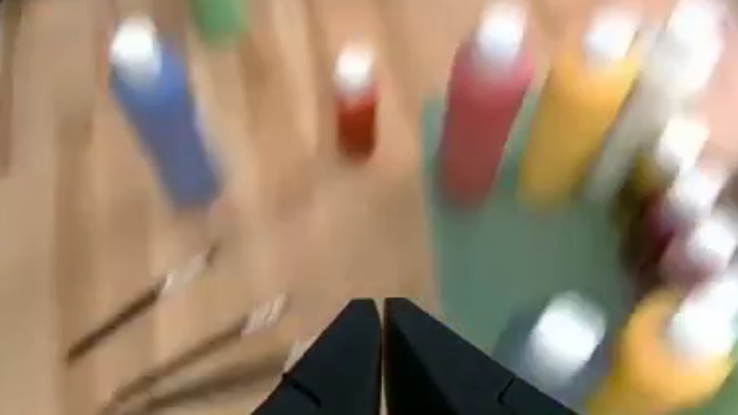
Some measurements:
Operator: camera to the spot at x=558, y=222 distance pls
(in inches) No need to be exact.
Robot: Approx. 20 inches.
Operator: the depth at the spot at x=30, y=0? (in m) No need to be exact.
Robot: Approx. 0.64 metres.
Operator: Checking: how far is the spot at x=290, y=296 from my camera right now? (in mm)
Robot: Approx. 471 millimetres.
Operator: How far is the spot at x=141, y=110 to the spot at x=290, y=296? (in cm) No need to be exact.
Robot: Approx. 17 centimetres.
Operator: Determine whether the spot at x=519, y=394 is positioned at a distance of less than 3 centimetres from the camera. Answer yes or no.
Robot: No.
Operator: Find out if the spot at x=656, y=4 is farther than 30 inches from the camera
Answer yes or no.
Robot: No.
